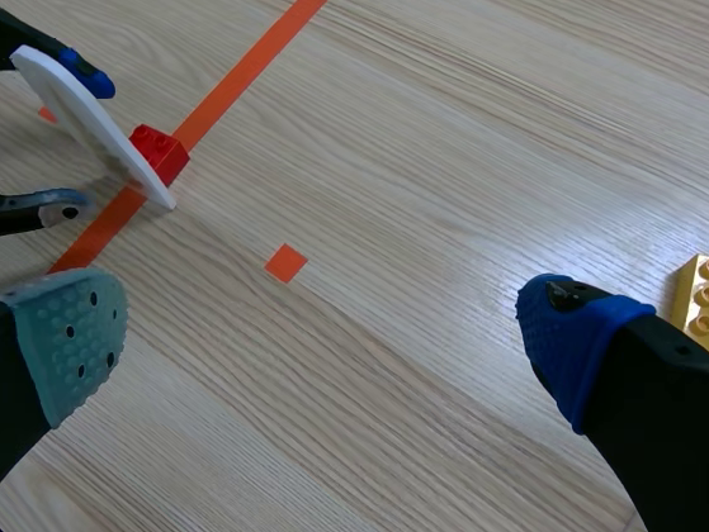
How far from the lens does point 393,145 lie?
32.6 cm

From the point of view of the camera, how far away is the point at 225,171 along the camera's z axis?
33.1 centimetres

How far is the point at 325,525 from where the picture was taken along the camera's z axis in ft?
0.83

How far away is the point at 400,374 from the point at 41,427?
0.20 metres

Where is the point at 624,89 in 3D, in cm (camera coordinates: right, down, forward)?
(17.9, -11.7, 32.3)

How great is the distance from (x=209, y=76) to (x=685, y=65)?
326 millimetres

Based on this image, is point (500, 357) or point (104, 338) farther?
point (500, 357)

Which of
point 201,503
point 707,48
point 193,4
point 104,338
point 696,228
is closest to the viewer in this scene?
point 104,338

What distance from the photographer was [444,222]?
0.999 ft

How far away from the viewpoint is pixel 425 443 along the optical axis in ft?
0.86

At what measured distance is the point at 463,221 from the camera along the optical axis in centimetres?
30.3

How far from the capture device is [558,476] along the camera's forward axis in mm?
251

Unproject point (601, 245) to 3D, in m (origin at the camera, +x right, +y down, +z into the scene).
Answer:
(0.147, -0.012, 0.290)

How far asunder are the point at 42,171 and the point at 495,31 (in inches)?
12.99

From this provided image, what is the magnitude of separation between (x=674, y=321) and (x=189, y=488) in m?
0.28

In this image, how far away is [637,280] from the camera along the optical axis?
28.1cm

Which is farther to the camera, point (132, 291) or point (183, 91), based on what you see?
point (183, 91)

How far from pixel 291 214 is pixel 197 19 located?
0.18 metres

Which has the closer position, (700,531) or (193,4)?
(700,531)

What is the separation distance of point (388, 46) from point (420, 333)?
0.21 metres

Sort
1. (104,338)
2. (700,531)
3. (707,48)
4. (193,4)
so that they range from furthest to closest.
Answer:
(193,4) → (707,48) → (104,338) → (700,531)

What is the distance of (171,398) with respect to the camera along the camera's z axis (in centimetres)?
28.4

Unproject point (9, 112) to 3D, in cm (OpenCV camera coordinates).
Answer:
(-25.1, -11.2, 36.7)
